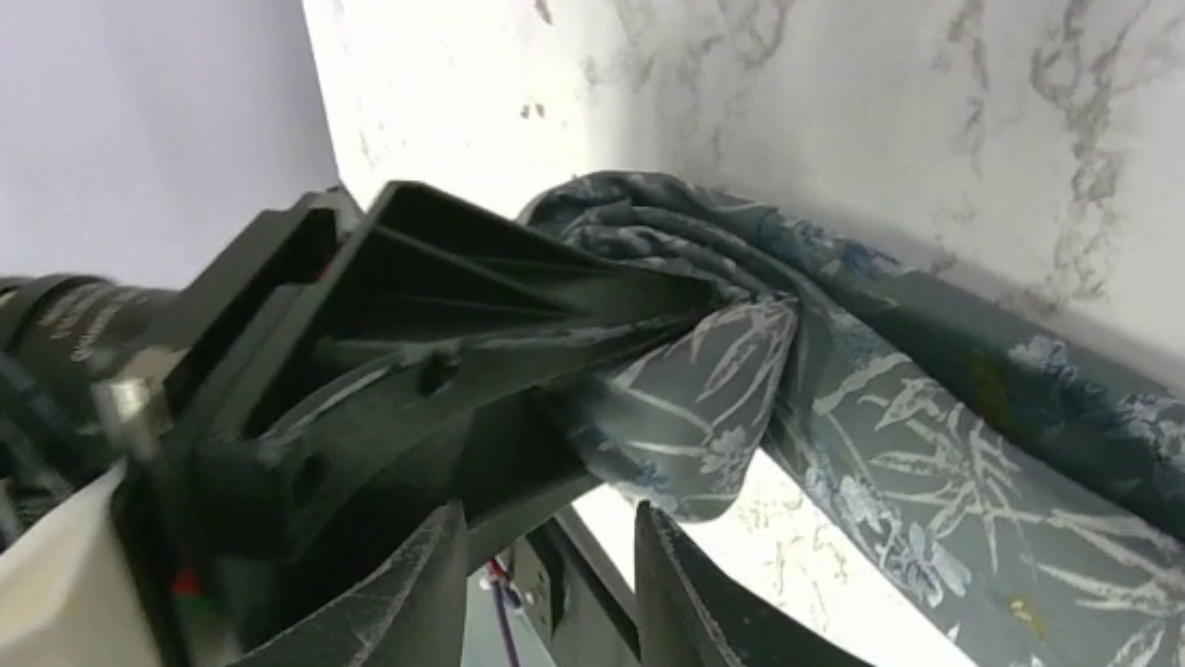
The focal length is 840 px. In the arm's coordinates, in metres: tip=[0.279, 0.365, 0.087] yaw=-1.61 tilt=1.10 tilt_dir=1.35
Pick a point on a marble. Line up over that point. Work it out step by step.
Marble: pixel (992, 82)
Spot straight below the gripper: (845, 407)
Error right in the image ≈ 0.004 m
Error up in the image ≈ 0.066 m
Image right, in the arm's axes = (cos(yaw), sin(yaw)) = (cos(-1.61), sin(-1.61)) = (-0.039, -0.999)
Image up, in the arm's axes = (-sin(yaw), cos(yaw)) = (0.999, -0.039)
Move = error right · image right + error up · image up = 0.004 · (-0.039, -0.999) + 0.066 · (0.999, -0.039) = (0.066, -0.007) m
Target = tip + move = (0.279, 0.365) + (0.066, -0.007) = (0.345, 0.358) m
Distance to move = √(0.066² + (-0.007)²) = 0.066 m
Lined up already (within 0.02 m)? 0.066 ≥ 0.02, so no
